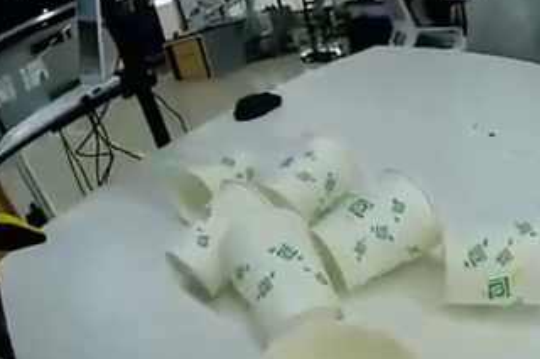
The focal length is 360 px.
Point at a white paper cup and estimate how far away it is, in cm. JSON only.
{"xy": [280, 278], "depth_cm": 21.6}
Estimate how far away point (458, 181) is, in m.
0.347
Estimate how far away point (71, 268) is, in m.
0.387
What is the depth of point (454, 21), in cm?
163.7
